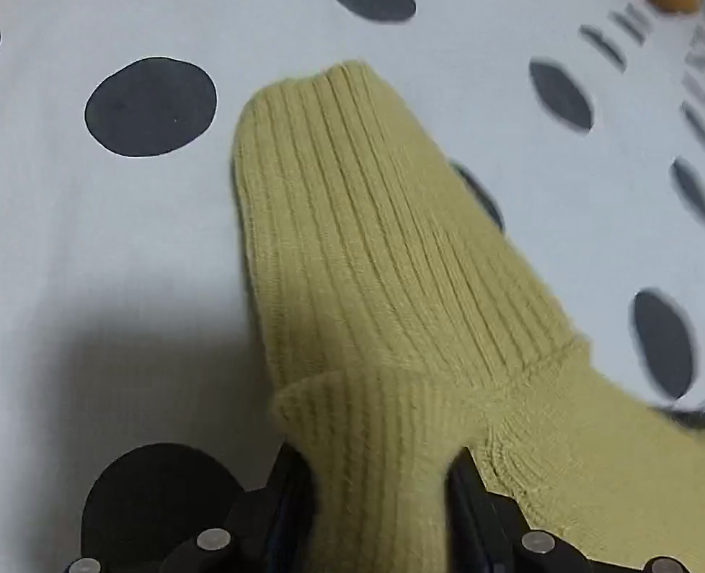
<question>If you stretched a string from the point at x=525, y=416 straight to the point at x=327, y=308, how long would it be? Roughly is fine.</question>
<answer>8 cm</answer>
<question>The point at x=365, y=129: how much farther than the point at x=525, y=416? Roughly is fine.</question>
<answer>3 cm</answer>
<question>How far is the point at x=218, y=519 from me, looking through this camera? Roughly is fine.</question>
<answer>12 cm</answer>
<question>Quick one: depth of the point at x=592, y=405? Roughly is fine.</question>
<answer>16 cm</answer>
